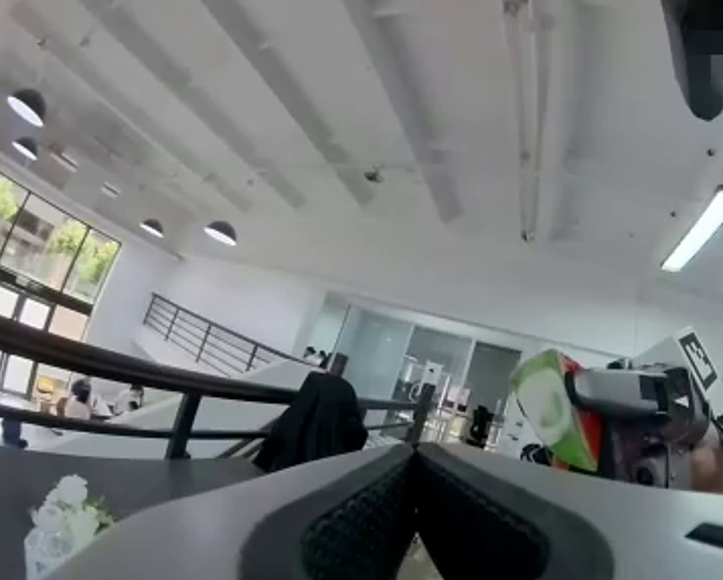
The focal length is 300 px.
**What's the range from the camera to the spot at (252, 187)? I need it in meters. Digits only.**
5.76

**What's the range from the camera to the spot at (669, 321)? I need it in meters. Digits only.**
2.56

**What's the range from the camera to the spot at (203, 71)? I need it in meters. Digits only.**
3.42

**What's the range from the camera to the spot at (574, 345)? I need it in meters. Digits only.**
3.11

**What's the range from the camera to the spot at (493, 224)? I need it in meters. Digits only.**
4.11

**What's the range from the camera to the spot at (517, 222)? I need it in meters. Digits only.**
3.77

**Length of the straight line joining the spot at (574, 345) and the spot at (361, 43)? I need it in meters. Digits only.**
3.88

